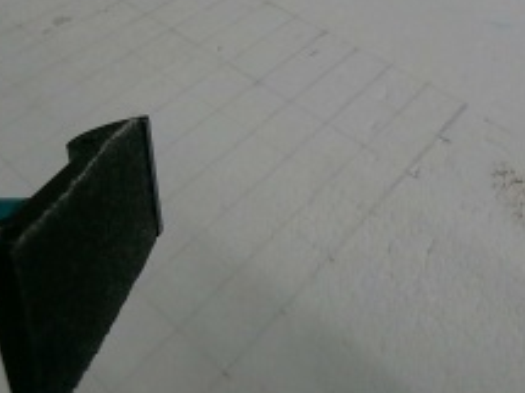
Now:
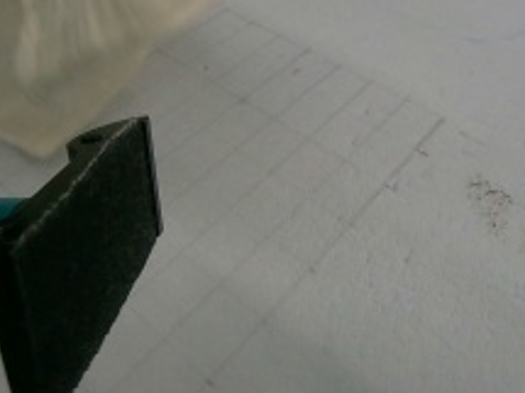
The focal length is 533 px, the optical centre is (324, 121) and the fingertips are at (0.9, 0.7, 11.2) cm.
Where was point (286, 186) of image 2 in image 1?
[304, 171]
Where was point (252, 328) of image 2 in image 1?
[270, 318]
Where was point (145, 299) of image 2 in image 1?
[157, 286]
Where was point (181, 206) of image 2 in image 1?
[196, 189]
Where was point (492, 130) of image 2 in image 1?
[516, 117]
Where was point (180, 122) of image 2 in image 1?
[193, 103]
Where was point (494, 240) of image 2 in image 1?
[520, 231]
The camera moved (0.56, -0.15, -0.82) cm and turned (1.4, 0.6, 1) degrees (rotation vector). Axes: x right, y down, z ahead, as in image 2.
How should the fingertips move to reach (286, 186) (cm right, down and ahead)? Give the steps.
Match in image 1: (304, 171)
Lens distortion: small
Corrected for the turn = (304, 171) rotated by (-1.4, -0.6, -1) degrees = (299, 185)
Parallax in x = 299 - 286 = 13 px
Pixels from centre = 299 - 324 = -25 px
Depth = (focal length * move right - pixels from centre * move ahead) / parallax = (533 * 0.56 - (-25) * (-0.82)) / 13 = (298.48 - 20.5) / 13 = 277.98 / 13 = 21.4 cm
Right of the camera = (x - centre x) * depth / focal length = (286 - 324) * 21.4 / 533 = -1.5 cm
Down from the camera = (y - centre y) * depth / focal length = (186 - 121) * 21.4 / 533 = 2.6 cm
From the fingertips = (right, down, depth) - fingertips = (-1.5, 2.6, 21.4) - (0.9, 0.7, 11.2) = (-2.4, 1.9, 10.2) cm
Between the fingers? no
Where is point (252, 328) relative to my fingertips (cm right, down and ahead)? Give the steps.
Match in image 1: (270, 318)
Lens distortion: small
Corrected for the turn = (270, 318) rotated by (-1.4, -0.6, -1) degrees = (267, 334)
Parallax in x = 267 - 252 = 15 px
Pixels from centre = 267 - 324 = -57 px
Depth = (focal length * move right - pixels from centre * move ahead) / parallax = (533 * 0.56 - (-57) * (-0.82)) / 15 = (298.48 - 46.74) / 15 = 251.74 / 15 = 16.8 cm
Right of the camera = (x - centre x) * depth / focal length = (252 - 324) * 16.8 / 533 = -2.3 cm
Down from the camera = (y - centre y) * depth / focal length = (328 - 121) * 16.8 / 533 = 6.5 cm
From the fingertips = (right, down, depth) - fingertips = (-2.3, 6.5, 16.8) - (0.9, 0.7, 11.2) = (-3.2, 5.8, 5.6) cm
Between the fingers? no
